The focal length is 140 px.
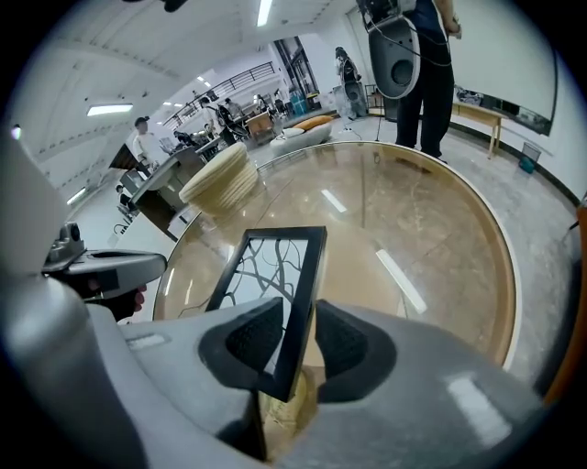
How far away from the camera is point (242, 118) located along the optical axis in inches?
155.98

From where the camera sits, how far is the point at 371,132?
1597mm

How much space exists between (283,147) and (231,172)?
1.71 metres

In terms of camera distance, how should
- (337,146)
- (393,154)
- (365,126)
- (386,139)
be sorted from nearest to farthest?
(393,154), (337,146), (386,139), (365,126)

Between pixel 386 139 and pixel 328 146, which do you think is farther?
pixel 386 139

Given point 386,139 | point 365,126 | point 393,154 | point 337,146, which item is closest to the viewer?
point 393,154

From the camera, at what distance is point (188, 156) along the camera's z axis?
1.11 meters

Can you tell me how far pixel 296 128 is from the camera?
1471 millimetres

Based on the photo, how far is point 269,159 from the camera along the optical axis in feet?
7.03

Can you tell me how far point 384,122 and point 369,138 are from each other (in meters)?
1.02

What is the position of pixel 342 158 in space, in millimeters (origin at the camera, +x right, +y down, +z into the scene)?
(126, -198, 348)

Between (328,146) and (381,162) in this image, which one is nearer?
(381,162)

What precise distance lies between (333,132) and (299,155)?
7.504 ft

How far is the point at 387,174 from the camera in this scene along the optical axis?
0.28 meters

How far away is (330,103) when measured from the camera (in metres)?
3.14

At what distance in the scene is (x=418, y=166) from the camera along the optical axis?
205 millimetres

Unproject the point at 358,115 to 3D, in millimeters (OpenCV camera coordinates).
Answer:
(1365, -2564, 2422)

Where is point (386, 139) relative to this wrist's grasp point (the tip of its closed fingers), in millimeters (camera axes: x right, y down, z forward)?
(1075, -1140, 1203)

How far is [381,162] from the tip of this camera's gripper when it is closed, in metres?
0.35

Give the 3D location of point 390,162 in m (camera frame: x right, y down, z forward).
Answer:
(0.213, -0.156, 0.264)

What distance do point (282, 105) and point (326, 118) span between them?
7.53 m

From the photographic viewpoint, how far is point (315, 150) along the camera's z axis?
1.236 feet

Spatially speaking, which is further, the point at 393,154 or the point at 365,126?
the point at 365,126

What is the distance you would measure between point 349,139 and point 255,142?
115.72 inches

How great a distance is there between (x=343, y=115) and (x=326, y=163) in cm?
387.8
